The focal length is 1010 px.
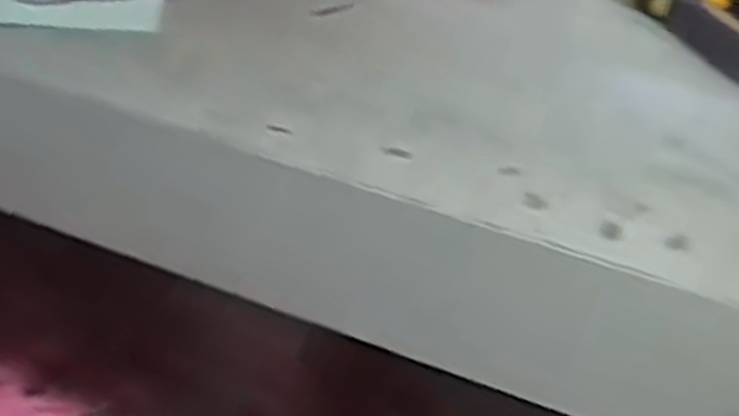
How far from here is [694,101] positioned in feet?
1.191

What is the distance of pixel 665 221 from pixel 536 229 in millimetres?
41

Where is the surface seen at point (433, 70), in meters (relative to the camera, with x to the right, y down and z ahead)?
(0.023, -0.050, 0.369)

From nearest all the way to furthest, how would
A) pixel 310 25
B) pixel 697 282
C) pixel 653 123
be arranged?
pixel 697 282 < pixel 653 123 < pixel 310 25

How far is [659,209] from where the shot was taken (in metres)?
0.311

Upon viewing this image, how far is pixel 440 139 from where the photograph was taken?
328 mm

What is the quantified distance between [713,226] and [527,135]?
66 millimetres

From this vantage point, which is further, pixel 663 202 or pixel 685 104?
pixel 685 104

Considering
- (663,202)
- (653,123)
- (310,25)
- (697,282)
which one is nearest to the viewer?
(697,282)

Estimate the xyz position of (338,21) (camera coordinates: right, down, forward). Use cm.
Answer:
(-1.2, -7.4, 39.5)

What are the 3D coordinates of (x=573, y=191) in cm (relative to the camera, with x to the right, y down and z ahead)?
(6.3, -0.5, 31.4)

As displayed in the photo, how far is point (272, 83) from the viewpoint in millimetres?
364

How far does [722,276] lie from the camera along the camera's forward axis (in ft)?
0.944

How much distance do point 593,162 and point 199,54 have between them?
143mm

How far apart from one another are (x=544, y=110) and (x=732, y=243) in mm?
80

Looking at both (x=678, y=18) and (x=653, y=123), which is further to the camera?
(x=678, y=18)

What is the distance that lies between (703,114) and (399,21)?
124 mm

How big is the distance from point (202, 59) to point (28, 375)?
298 millimetres

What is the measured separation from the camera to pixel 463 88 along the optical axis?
1.170 feet

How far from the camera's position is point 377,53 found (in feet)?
1.264

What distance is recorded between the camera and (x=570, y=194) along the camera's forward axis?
0.312 meters

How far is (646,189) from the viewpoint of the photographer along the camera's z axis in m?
0.319
